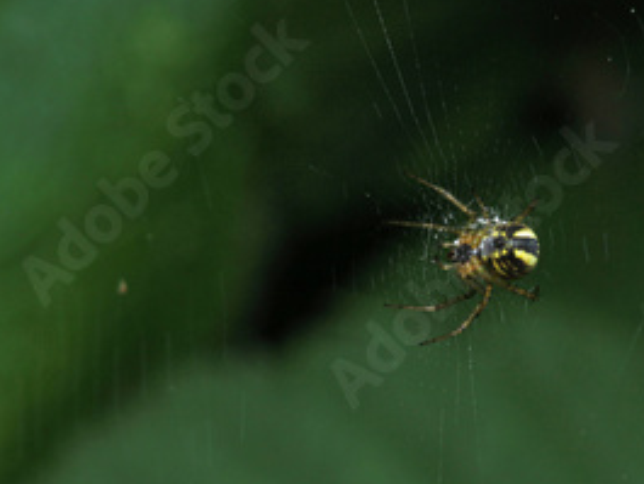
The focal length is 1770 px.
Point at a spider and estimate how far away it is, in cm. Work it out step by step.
Location: (482, 256)
Edge pixels: (419, 344), (533, 200)
Span in pixels = √((533 - 419)² + (344 - 200)²) = 184 px
Physical span ≈ 1.3 cm
Distance from the camera = focal length · physical span / span in pixels = 1770 · 1.3 / 184 = 12.5 cm
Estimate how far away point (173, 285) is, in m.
0.116
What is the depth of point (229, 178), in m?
0.117
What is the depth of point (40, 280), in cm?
11.5
